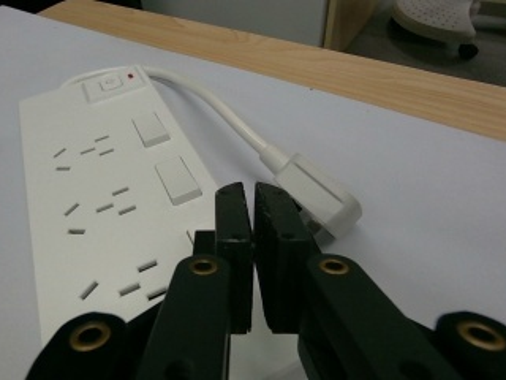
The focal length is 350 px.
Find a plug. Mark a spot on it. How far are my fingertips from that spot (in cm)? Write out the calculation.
Where the fingertips would meet: pixel (246, 209), depth ≈ 11.2 cm
Plug: pixel (332, 208), depth ≈ 13.5 cm
Ahead = object depth - fingertip depth = 13.5 - 11.2 = 2.3 cm
Right of the fingertips ≈ 3.6 cm
Down from the fingertips ≈ 0.1 cm
Total distance = sqrt(ahead^2 + right^2 + down^2) = sqrt(2.3^2 + 3.6^2 + 0.1^2) = 4.3 cm
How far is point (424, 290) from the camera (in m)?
0.143
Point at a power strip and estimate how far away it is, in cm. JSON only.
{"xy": [120, 184], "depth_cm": 16.4}
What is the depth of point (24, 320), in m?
0.150
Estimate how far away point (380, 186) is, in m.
0.182
